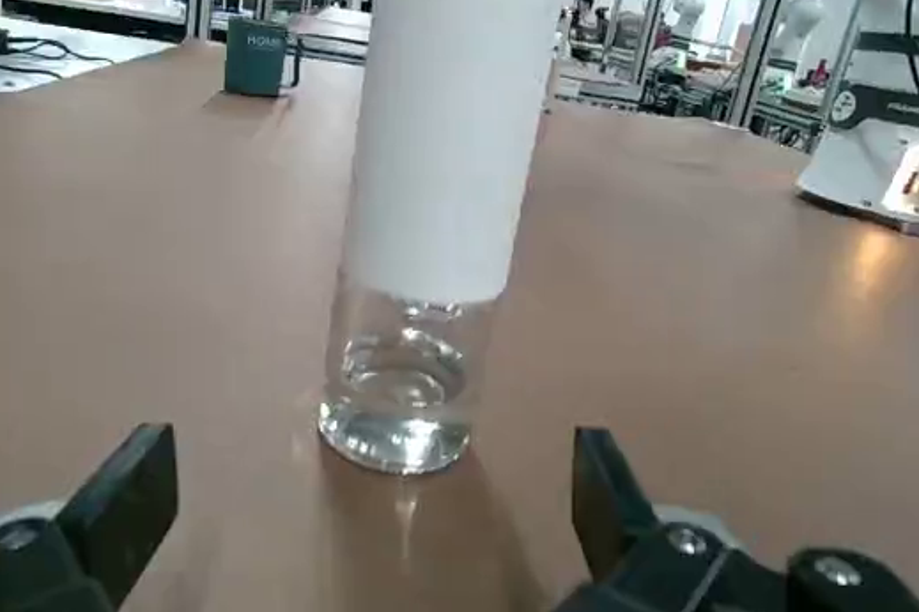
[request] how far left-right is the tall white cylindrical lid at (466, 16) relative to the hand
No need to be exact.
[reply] 22 mm to the right
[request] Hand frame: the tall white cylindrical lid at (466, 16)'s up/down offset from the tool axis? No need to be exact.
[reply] 101 mm up
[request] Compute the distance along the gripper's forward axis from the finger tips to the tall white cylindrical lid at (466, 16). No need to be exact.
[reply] 52 mm
